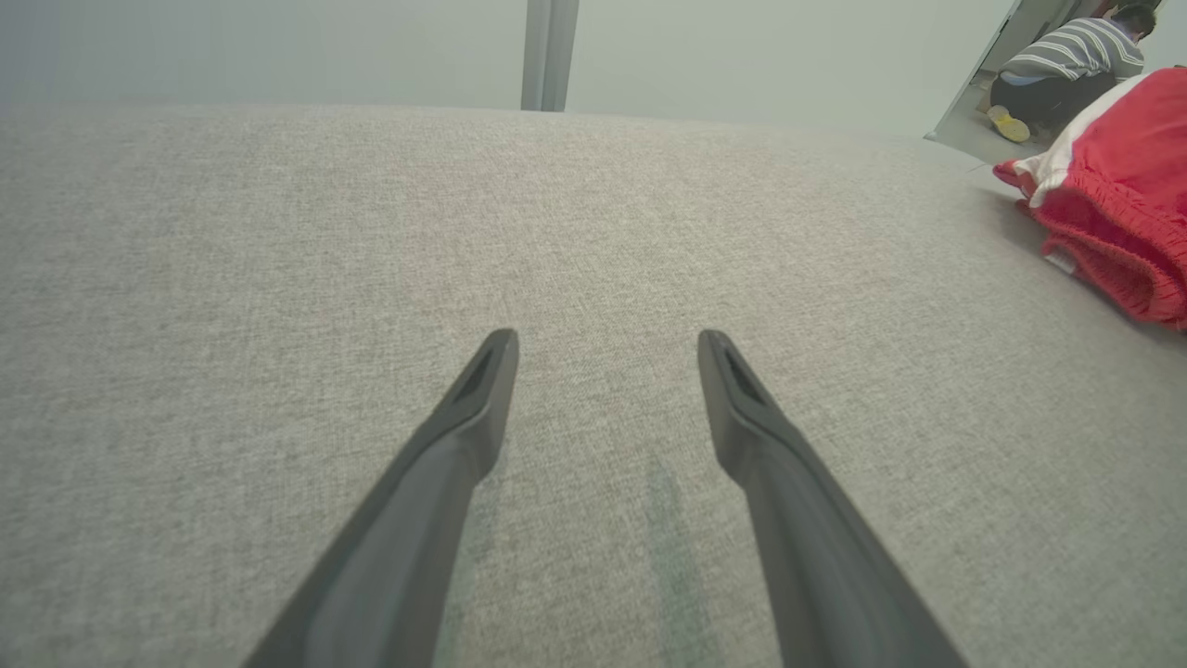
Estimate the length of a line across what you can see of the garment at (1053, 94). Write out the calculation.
Real span ≈ 19.4 cm
Edges: (1053, 78), (1054, 124)
Apparent span = sqrt((1054 - 1053)^2 + (124 - 78)^2) = 46 px
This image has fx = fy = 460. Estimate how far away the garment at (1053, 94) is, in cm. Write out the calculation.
Depth = focal length * real span / apparent span = 460 * 19.4 / 46 = 194.0 cm
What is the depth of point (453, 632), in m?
0.089
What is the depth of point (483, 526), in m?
0.103
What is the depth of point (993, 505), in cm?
13.5
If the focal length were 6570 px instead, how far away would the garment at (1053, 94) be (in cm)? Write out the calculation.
Depth = focal length * real span / apparent span = 6570 * 19.4 / 46 = 2770.8 cm
